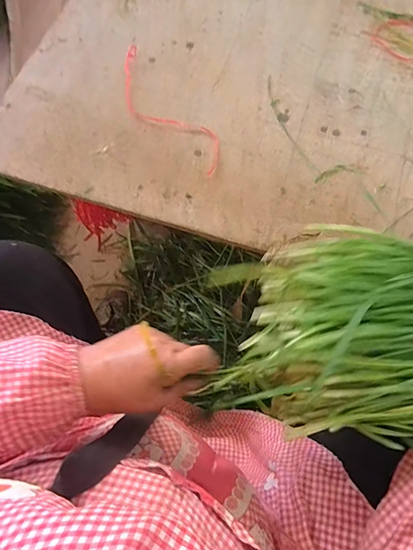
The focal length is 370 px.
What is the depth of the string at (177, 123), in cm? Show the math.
Opposite edges: (124, 69), (215, 171)
Physical size ~ 20.8 cm
Apparent size = sqrt((215 - 124)**2 + (171 - 69)**2) = 137 px
Depth = focal length * physical size / apparent size = 370 * 20.8 / 137 = 56.2 cm
